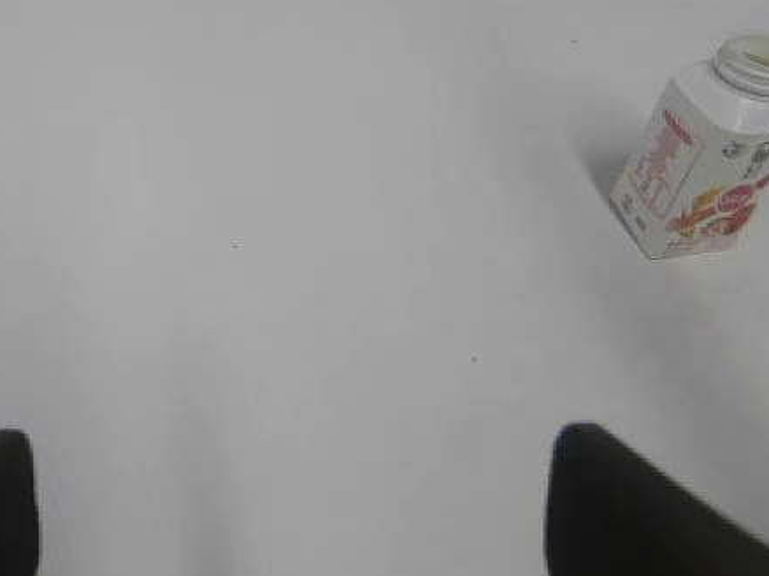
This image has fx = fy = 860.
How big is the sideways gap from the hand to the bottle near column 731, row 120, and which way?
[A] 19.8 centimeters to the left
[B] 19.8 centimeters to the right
B

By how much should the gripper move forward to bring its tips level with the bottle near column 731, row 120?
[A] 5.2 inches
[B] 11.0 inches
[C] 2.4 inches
B

